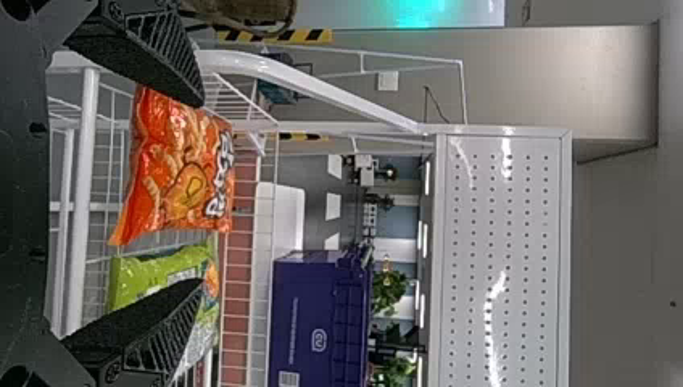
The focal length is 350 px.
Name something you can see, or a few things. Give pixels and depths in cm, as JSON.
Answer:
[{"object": "crinkled orange snack bag", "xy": [173, 162], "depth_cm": 34.7}]

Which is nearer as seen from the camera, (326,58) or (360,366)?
(360,366)

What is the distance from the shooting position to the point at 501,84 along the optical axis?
2.081m

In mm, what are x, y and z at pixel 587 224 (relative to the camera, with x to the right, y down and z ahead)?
(1839, 246, 2591)

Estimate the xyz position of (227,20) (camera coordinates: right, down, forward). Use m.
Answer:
(-0.438, -0.662, 1.335)

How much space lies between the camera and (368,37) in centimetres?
223.4

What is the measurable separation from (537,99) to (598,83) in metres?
0.348

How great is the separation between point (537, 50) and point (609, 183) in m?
1.060

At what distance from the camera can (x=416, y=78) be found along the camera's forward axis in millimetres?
2137

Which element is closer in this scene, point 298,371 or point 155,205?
point 155,205

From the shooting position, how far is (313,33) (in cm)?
228.6

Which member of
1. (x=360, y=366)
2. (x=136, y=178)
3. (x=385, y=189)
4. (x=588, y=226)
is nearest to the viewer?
(x=136, y=178)

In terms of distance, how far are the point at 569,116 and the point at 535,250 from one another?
1.909 meters

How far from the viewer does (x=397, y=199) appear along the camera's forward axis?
10011mm

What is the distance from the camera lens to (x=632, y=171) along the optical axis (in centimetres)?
213.6

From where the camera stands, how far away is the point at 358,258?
1.157 metres

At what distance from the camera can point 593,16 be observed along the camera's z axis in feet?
8.779

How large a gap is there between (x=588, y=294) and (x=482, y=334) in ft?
8.581
